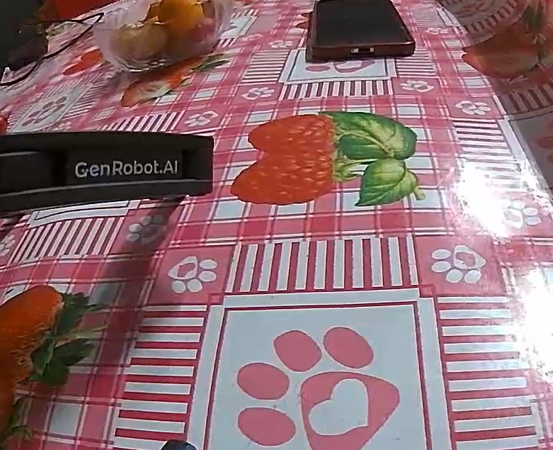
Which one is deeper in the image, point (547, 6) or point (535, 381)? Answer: point (547, 6)
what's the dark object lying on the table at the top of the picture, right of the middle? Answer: it's a smartphone lying on the tablecloth.
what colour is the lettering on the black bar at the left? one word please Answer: white
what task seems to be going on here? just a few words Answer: unclear, no object being handled
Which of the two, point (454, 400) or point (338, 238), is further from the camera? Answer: point (338, 238)
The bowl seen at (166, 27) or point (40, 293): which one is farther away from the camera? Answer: the bowl seen at (166, 27)
